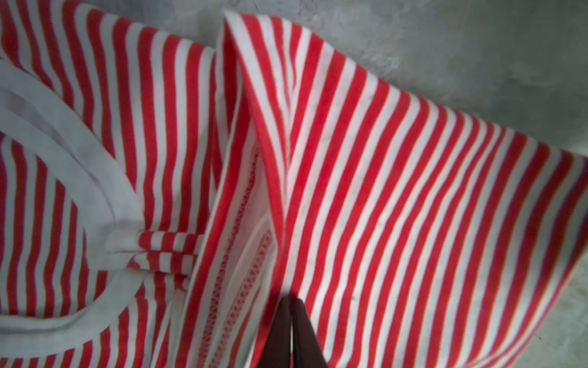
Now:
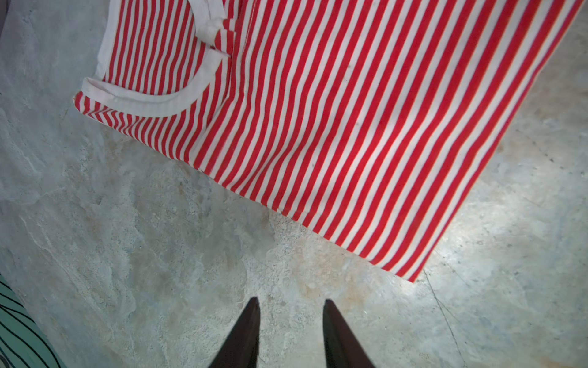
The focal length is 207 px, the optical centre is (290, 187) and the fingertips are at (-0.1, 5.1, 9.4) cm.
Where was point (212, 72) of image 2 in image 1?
[128, 295]
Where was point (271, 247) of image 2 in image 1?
out of view
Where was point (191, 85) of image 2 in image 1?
[94, 311]
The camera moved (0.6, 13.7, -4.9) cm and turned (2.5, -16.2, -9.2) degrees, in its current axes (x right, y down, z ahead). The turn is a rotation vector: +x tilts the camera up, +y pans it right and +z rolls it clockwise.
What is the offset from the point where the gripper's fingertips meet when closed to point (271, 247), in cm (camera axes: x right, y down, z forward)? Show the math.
Same point in image 1: out of view, so can't triangulate
Estimated depth ~ 19.0 cm
Right of the camera ~ -1.8 cm
Down from the camera ~ 5.1 cm
From the fingertips = (right, down, depth) - fingertips = (-1.8, 5.1, 19.0) - (-0.1, 5.1, 9.4) = (-1.7, 0.0, 9.6) cm
If I closed now, would that point be between the fingertips? no
